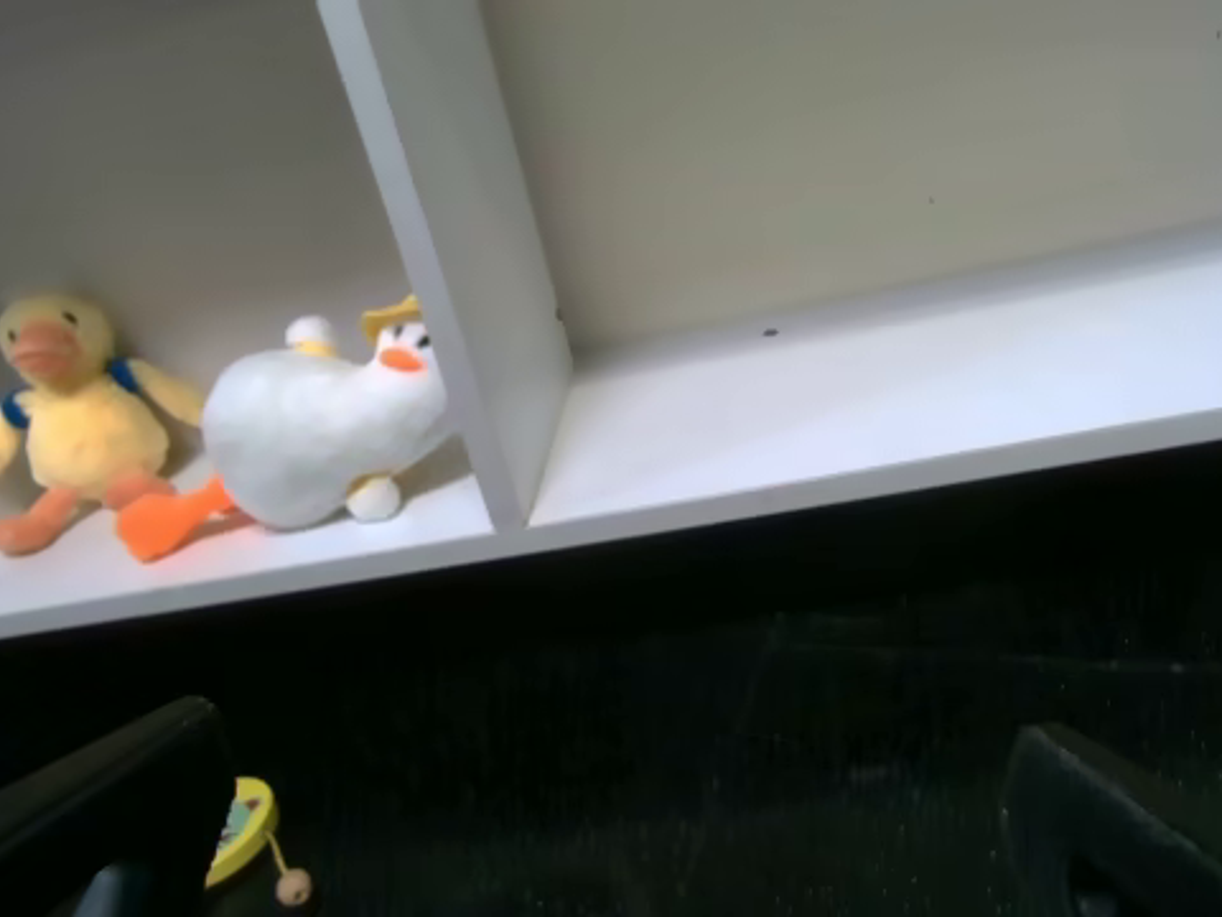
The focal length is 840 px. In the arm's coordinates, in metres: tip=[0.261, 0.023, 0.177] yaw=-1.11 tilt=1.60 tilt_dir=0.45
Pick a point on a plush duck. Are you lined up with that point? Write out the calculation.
Plush duck: at (80, 416)
Spot straight below the gripper: below the image
Offset right in the image ≈ -0.298 m
Offset up in the image ≈ 0.306 m
Image right, in the arm's axes = (cos(yaw), sin(yaw)) = (cos(-1.11), sin(-1.11)) = (0.445, -0.896)
Image up, in the arm's axes = (-sin(yaw), cos(yaw)) = (0.896, 0.445)
Move = offset right × image right + offset up × image up = -0.298 × (0.445, -0.896) + 0.306 × (0.896, 0.445) = (0.142, 0.403) m
New position = tip + move = (0.261, 0.023) + (0.142, 0.403) = (0.403, 0.426) m
Distance to move = √(0.142² + 0.403²) = 0.427 m
Lined up (within 0.02 m)? 0.427 ≥ 0.02, so no
